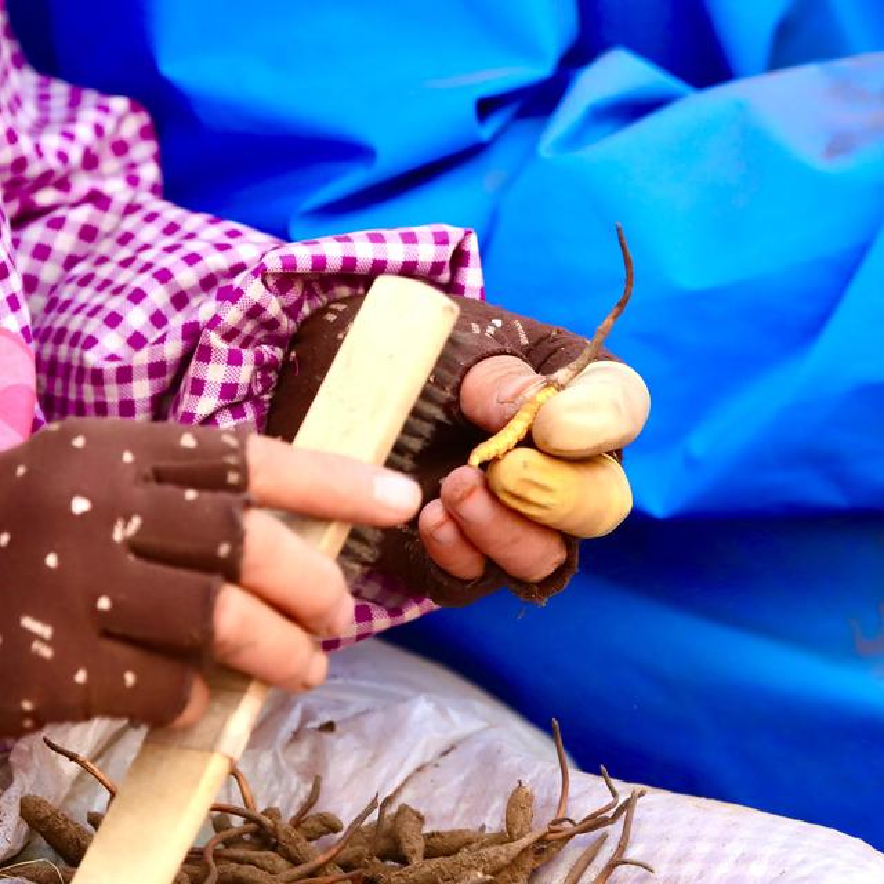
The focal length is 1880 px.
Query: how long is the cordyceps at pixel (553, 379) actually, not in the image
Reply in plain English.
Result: Roughly 0.07 meters.
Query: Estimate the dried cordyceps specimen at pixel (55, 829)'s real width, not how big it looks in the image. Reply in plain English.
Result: 0.01 meters
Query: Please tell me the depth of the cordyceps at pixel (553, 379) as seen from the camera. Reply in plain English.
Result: The cordyceps at pixel (553, 379) sits about 0.55 meters away.
